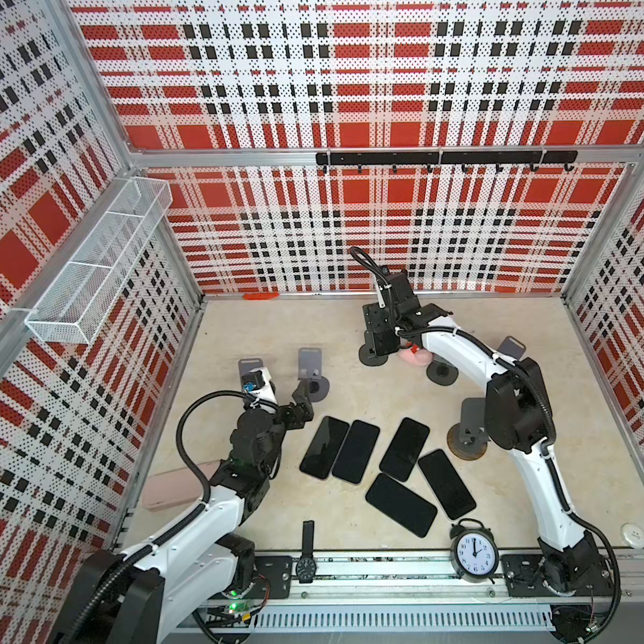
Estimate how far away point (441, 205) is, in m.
1.050
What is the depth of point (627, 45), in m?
0.762
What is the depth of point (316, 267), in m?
1.221
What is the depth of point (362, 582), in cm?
75.4
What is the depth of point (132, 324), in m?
0.951
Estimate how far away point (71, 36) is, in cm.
72.2
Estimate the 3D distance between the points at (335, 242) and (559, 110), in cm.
62.6
